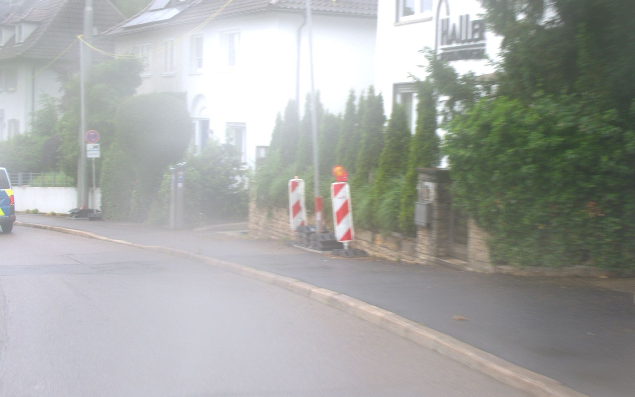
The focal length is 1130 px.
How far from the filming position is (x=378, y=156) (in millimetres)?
19785

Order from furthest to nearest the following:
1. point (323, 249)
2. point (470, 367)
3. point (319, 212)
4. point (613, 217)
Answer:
point (319, 212)
point (323, 249)
point (613, 217)
point (470, 367)

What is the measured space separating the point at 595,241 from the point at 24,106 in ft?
172

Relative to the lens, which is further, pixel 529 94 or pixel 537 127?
pixel 529 94

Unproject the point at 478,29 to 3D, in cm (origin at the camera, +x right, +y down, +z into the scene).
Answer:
(320, -321, 2223)

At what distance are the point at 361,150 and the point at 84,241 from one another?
1257 centimetres

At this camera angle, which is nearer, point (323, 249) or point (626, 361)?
point (626, 361)

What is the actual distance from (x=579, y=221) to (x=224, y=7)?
86.5 ft

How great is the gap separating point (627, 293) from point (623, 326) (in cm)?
301

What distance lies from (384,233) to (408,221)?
1.08m

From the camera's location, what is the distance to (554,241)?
47.5ft

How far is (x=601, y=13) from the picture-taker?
14823 millimetres

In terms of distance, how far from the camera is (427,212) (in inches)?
688

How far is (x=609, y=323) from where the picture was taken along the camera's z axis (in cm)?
1161

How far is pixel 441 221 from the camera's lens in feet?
55.1

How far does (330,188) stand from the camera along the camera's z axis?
21662mm

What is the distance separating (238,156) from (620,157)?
752 inches

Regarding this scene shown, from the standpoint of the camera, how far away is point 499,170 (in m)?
14.7

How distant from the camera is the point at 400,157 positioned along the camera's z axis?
18.7 m

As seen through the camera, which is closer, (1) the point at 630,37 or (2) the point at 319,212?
(1) the point at 630,37

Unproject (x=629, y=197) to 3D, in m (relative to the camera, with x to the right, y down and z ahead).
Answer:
(3.86, 0.04, 13.91)

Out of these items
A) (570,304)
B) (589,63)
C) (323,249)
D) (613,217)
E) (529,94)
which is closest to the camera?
(570,304)

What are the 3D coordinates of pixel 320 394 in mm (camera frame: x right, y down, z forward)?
(44, 1536, 8767)
